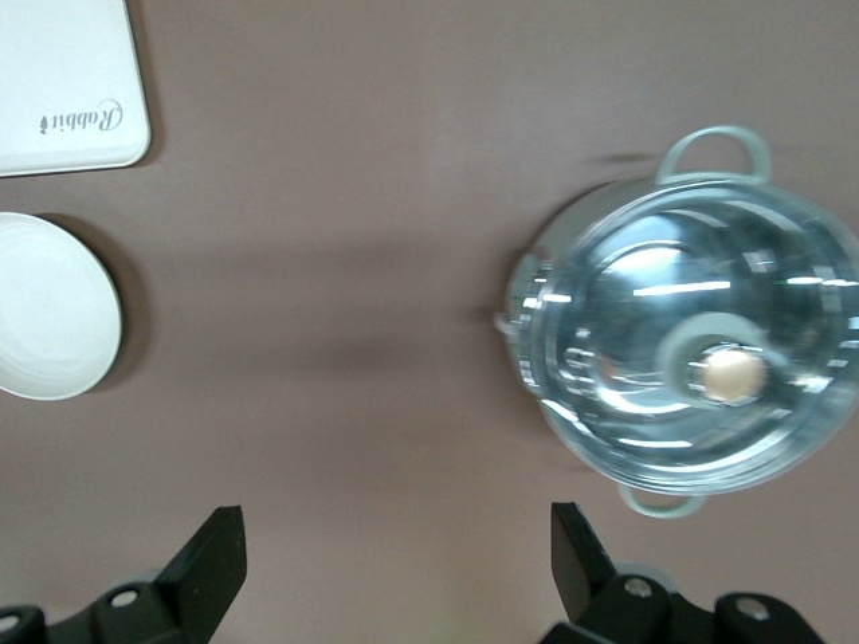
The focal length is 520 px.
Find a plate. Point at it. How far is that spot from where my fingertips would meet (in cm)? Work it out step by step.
Where the fingertips would meet: pixel (398, 513), depth: about 16.4 cm
Plate: pixel (47, 309), depth: about 55.5 cm
Forward = object depth - fingertip depth = 55.5 - 16.4 = 39.1 cm
Right of the fingertips: about -40.5 cm
Down from the fingertips: about -7.6 cm
Straight-line distance = sqrt(forward^2 + right^2 + down^2) = sqrt(39.1^2 + (-40.5)^2 + (-7.6)^2) = 56.8 cm
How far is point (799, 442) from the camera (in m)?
0.392
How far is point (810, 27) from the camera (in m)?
0.433
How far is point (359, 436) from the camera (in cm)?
56.6
